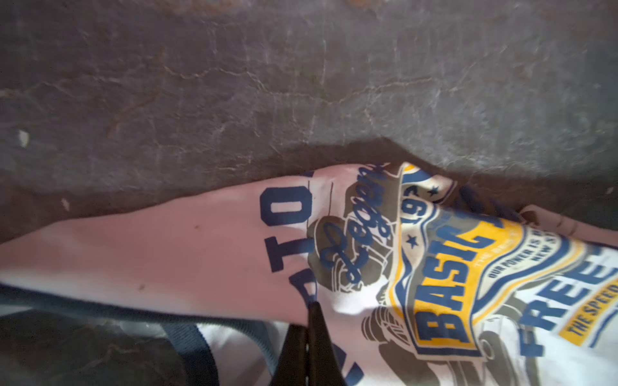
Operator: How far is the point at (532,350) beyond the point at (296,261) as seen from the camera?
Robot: 4.2 cm
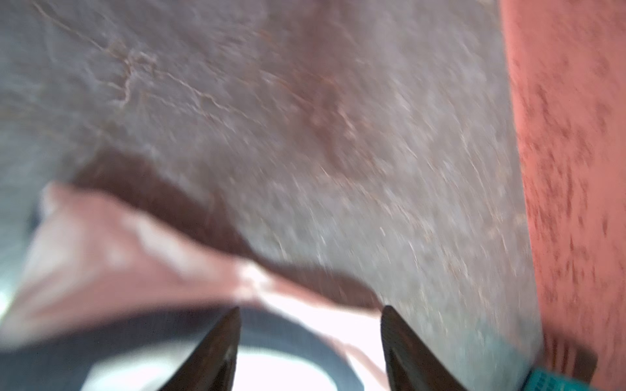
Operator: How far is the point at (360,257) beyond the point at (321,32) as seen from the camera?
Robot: 4.3 cm
